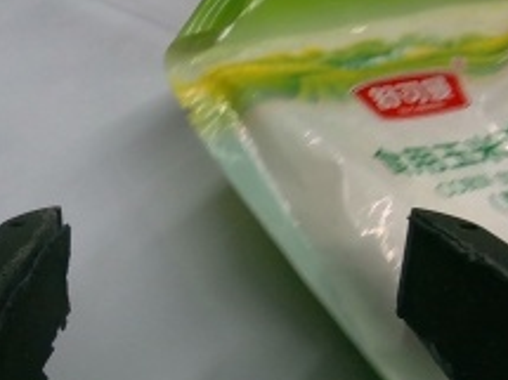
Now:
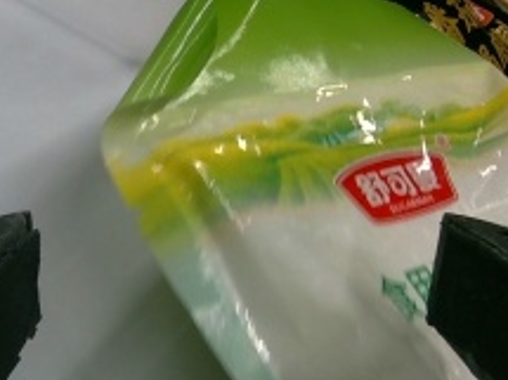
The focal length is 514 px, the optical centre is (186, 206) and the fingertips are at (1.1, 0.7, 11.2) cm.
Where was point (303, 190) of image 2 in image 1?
[319, 95]
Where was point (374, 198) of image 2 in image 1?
[385, 103]
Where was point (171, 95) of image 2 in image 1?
[215, 33]
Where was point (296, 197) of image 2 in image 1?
[312, 99]
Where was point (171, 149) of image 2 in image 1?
[215, 70]
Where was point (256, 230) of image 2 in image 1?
[272, 113]
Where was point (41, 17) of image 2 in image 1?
[141, 20]
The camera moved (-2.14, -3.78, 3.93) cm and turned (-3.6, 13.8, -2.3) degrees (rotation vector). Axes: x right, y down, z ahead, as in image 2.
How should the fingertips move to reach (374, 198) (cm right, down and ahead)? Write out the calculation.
Match in image 1: (385, 103)
Lens distortion: small
Without the rotation = (385, 103) rotated by (3.6, -13.8, 2.3) degrees = (258, 82)
Shift in x = 258 - 374 = -116 px
Pixels from centre = 258 - 186 = 72 px
Depth = (focal length * move right - pixels from centre * move ahead) / shift = (514 * (-2.14) - 72 * 3.93) / (-116) = (-1099.96 - 282.96) / (-116) = -1382.92 / (-116) = 11.9 cm
Right of the camera = (x - centre x) * depth / focal length = (374 - 186) * 11.9 / 514 = 4.4 cm
Down from the camera = (y - centre y) * depth / focal length = (198 - 206) * 11.9 / 514 = -0.2 cm
From the fingertips = (right, down, depth) - fingertips = (4.4, -0.2, 11.9) - (1.1, 0.7, 11.2) = (3.3, -0.9, 0.7) cm
Would closing now pinch that exact spot? maybe
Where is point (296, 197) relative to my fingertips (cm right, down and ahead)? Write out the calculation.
Match in image 1: (312, 99)
Lens distortion: small
Without the rotation = (312, 99) rotated by (3.6, -13.8, 2.3) degrees = (191, 71)
Shift in y = 71 - 197 = -126 px
Pixels from centre = 71 - 206 = -135 px
Depth = (focal length * move down - pixels from centre * move ahead) / shift = (514 * (-3.78) - (-135) * 3.93) / (-126) = (-1942.92 - (-530.55)) / (-126) = -1412.37 / (-126) = 11.2 cm
Right of the camera = (x - centre x) * depth / focal length = (296 - 186) * 11.2 / 514 = 2.4 cm
Down from the camera = (y - centre y) * depth / focal length = (197 - 206) * 11.2 / 514 = -0.2 cm
From the fingertips = (right, down, depth) - fingertips = (2.4, -0.2, 11.2) - (1.1, 0.7, 11.2) = (1.3, -0.9, 0.0) cm
Would closing now pinch that exact spot? yes
